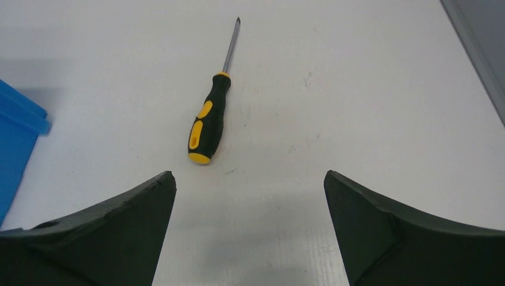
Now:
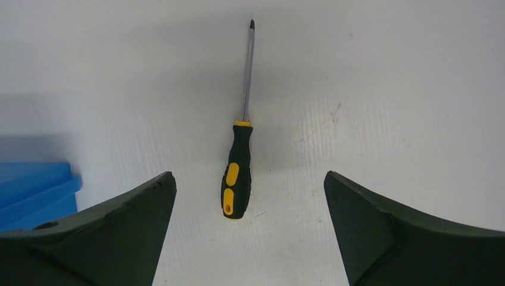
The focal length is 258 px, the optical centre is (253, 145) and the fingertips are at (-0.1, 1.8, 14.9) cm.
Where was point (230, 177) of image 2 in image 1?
[202, 112]
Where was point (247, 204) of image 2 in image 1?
[217, 146]
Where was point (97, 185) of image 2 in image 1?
[64, 133]
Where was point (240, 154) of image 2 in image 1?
[215, 95]
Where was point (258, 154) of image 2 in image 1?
[234, 109]
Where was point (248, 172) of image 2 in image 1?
[221, 115]
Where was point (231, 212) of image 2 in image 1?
[197, 145]
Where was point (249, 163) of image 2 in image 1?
[223, 110]
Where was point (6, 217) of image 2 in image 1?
out of view
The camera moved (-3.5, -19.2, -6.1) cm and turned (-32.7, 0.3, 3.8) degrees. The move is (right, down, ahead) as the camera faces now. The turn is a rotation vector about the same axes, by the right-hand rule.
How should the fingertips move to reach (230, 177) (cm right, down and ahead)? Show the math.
Match in image 1: (202, 112)
Lens distortion: small
With the camera's turn undone = (202, 112) rotated by (32.7, -0.3, -3.8) degrees = (177, -66)
Disparity in y = -66 - 177 = -243 px
Pixels from centre = -66 - 145 = -211 px
Depth = (focal length * move down - pixels from centre * move ahead) / disparity = (258 * (-19.2) - (-211) * (-6.1)) / (-243) = (-4953.6 - 1287.1) / (-243) = -6240.7 / (-243) = 25.7 cm
Right of the camera = (x - centre x) * depth / focal length = (230 - 253) * 25.7 / 258 = -2.3 cm
Down from the camera = (y - centre y) * depth / focal length = (177 - 145) * 25.7 / 258 = 3.2 cm
Offset = (right, down, depth) - fingertips = (-2.3, 3.2, 25.7) - (-0.1, 1.8, 14.9) = (-2.2, 1.4, 10.8) cm
Is that point where the fingertips would close? no
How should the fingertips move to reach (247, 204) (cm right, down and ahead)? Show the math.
Match in image 1: (217, 146)
Lens distortion: small
With the camera's turn undone = (217, 146) rotated by (32.7, -0.3, -3.8) degrees = (203, -16)
Disparity in y = -16 - 204 = -220 px
Pixels from centre = -16 - 145 = -161 px
Depth = (focal length * move down - pixels from centre * move ahead) / disparity = (258 * (-19.2) - (-161) * (-6.1)) / (-220) = (-4953.6 - 982.1) / (-220) = -5935.7 / (-220) = 27.0 cm
Right of the camera = (x - centre x) * depth / focal length = (247 - 253) * 27.0 / 258 = -0.6 cm
Down from the camera = (y - centre y) * depth / focal length = (204 - 145) * 27.0 / 258 = 6.2 cm
Offset = (right, down, depth) - fingertips = (-0.6, 6.2, 27.0) - (-0.1, 1.8, 14.9) = (-0.5, 4.4, 12.1) cm
Is that point where the fingertips would close? no
